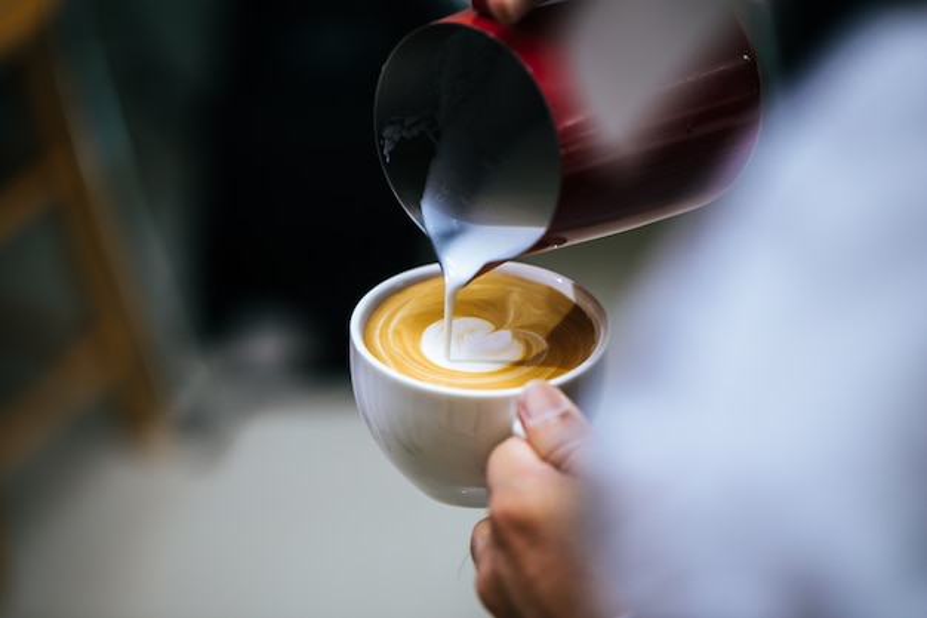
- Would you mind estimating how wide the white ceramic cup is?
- 96 millimeters
